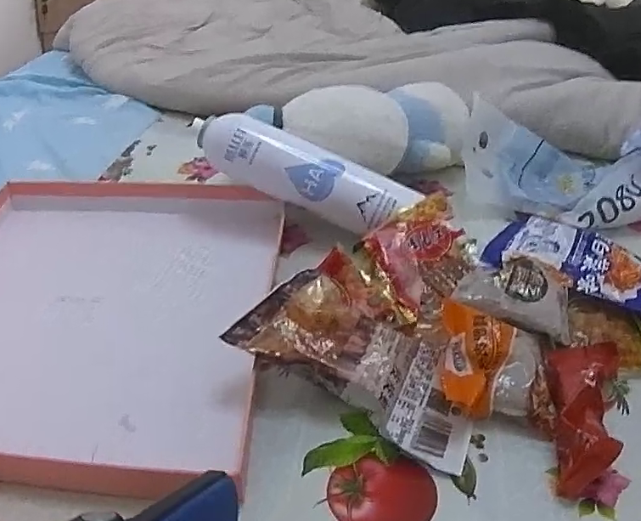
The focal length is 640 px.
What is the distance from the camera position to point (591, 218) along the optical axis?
61.3 cm

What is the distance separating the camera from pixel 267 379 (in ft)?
1.492

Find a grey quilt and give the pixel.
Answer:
(277,44)

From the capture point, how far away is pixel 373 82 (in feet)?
2.531

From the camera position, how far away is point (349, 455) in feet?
1.300

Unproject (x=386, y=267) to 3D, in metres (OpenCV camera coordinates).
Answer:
(0.054, 0.005, 0.516)

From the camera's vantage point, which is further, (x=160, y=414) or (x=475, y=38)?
(x=475, y=38)

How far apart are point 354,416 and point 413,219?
0.650ft

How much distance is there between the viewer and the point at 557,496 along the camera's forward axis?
14.32 inches

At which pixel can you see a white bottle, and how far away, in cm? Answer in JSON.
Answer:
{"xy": [309, 175], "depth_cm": 56.5}

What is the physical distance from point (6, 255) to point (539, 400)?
0.497 metres

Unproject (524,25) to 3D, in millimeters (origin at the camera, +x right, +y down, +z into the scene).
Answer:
(312, -387, 941)

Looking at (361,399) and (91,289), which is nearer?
(361,399)

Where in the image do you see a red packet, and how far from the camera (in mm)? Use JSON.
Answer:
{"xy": [581, 416], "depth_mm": 397}

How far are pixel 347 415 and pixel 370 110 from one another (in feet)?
1.060

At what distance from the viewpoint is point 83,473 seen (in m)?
0.346

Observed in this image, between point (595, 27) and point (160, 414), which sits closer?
point (160, 414)

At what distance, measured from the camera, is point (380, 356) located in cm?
42.0

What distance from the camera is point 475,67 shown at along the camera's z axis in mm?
796

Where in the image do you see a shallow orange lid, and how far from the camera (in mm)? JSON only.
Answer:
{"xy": [47, 468], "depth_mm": 345}

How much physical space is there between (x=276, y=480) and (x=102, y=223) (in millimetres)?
354

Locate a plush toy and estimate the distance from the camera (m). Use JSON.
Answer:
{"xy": [379, 123], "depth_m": 0.619}
